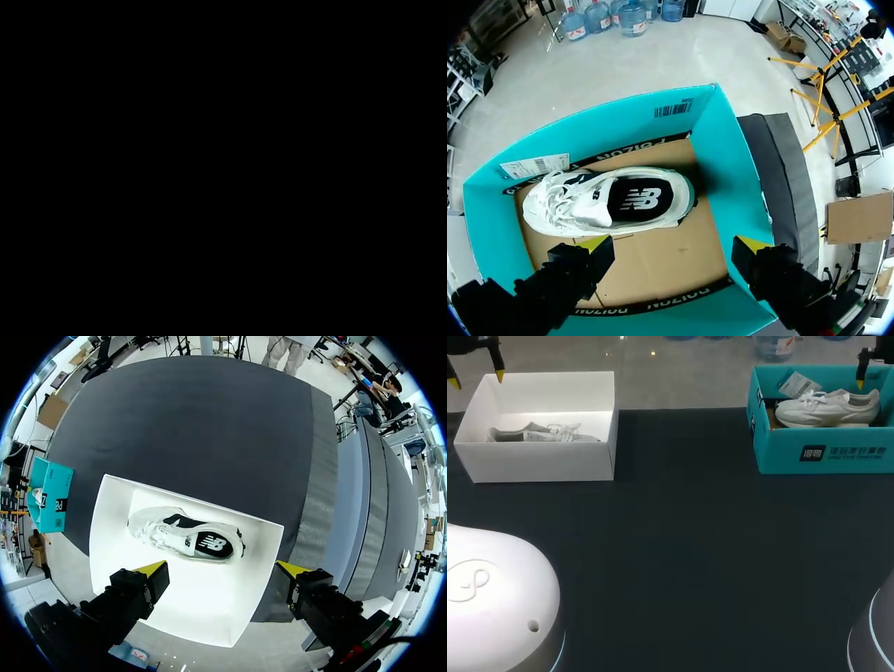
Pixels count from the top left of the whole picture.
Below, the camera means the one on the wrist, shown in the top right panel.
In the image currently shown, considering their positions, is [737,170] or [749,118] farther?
[749,118]

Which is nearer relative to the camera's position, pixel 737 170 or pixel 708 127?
pixel 737 170

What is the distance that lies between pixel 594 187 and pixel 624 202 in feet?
0.196

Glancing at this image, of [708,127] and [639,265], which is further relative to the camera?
[639,265]

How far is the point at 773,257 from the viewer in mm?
62

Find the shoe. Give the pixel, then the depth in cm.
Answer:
(607, 200), 15.8 cm

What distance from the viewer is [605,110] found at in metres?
0.140

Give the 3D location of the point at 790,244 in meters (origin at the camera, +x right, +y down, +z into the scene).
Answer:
(0.278, 0.173, 0.277)

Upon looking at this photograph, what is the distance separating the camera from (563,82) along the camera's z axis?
117.3 centimetres

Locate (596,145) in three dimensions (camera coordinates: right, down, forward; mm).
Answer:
(-99, -30, 206)

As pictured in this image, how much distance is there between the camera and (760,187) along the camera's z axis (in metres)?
0.130

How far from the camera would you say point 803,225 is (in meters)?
0.289

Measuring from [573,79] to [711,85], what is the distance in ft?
5.192

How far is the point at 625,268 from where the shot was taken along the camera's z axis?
0.240 meters

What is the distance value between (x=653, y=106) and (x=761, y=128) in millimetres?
280

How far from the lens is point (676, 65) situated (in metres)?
1.284

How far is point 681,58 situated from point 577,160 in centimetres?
150.0

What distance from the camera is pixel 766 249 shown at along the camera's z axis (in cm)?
7.3
